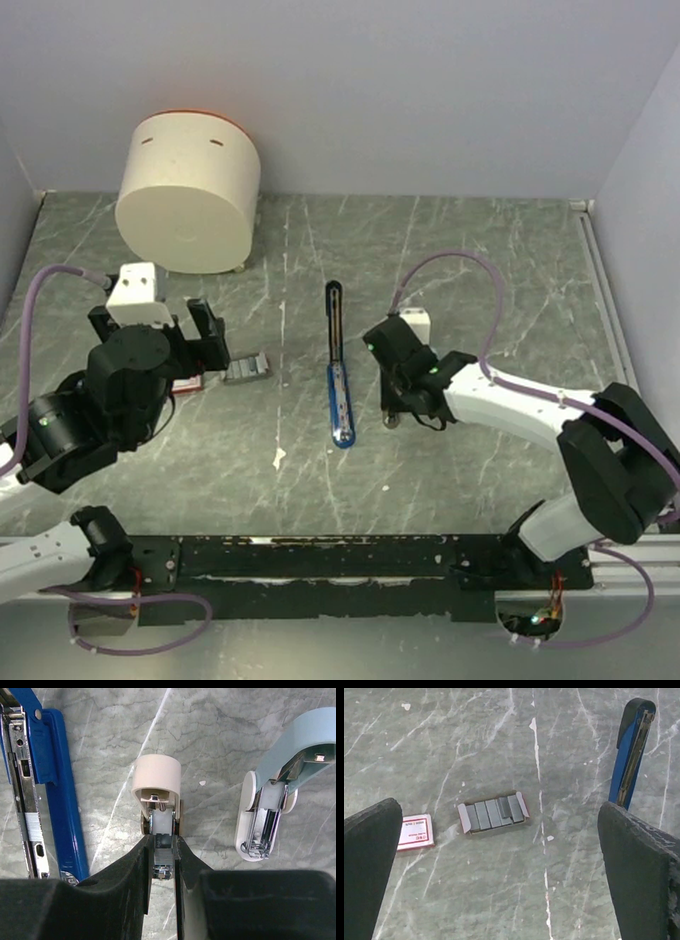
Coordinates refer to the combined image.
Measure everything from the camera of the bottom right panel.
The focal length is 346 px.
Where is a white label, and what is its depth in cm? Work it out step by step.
Location: (416, 833)
Edge pixels: (412, 816), (416, 848)
Size in the image = √((416 − 412)² + (848 − 816)²) = 32 px
Physical size ≈ 3.7 cm
Distance = focal length × physical size / size in the image = 346 × 3.7 / 32 = 40.0 cm
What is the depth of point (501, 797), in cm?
43.5
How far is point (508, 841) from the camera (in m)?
0.42
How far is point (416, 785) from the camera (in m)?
0.43
